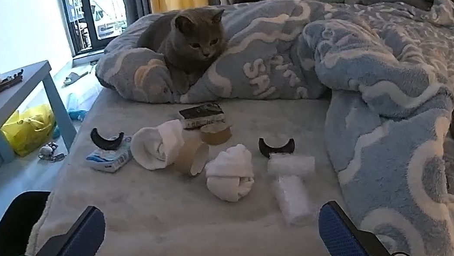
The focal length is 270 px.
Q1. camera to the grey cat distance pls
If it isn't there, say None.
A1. approx. 48.8 cm

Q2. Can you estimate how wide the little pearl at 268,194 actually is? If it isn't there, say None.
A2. None

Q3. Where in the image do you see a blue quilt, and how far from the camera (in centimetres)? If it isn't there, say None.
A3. 385,96, 28.0 cm

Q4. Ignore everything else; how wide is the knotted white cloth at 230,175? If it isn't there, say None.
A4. approx. 5.5 cm

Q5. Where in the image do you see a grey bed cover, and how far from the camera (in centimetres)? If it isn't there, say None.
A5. 167,248, 25.4 cm

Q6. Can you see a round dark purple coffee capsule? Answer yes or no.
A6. no

